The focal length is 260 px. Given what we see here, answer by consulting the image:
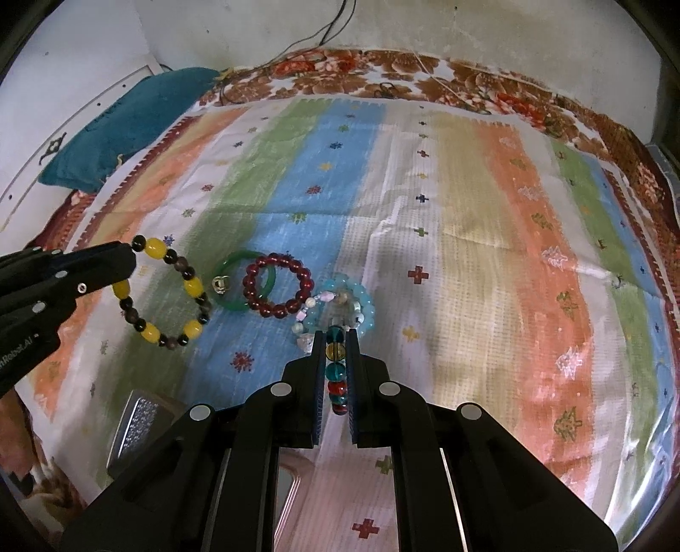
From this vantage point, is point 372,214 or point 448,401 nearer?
point 448,401

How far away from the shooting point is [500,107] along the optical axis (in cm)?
45.4

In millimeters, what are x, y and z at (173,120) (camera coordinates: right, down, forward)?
(-502, -477, 566)

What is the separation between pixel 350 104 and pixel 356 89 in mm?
109

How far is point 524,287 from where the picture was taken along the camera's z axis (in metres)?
0.226

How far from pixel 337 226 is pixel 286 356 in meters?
0.150

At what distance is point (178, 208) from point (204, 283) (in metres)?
0.169

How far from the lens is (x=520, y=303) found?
0.218 meters

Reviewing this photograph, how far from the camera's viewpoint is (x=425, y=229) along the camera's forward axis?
27.2 cm

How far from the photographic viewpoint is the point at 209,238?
0.303 metres

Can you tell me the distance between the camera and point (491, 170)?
33.6cm

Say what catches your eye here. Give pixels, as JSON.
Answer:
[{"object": "dark red bead bracelet", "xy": [279, 285]}, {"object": "light blue bead bracelet", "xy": [344, 308]}, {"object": "green bangle", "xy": [238, 280]}, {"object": "teal cushion", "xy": [128, 128]}]

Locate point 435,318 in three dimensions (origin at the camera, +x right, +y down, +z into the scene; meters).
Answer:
(0.085, 0.036, 0.219)

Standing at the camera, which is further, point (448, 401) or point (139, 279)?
point (139, 279)

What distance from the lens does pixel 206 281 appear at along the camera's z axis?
267mm

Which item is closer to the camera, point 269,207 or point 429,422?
point 429,422

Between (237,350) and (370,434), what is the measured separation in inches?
7.38

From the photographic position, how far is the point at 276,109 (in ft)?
1.622
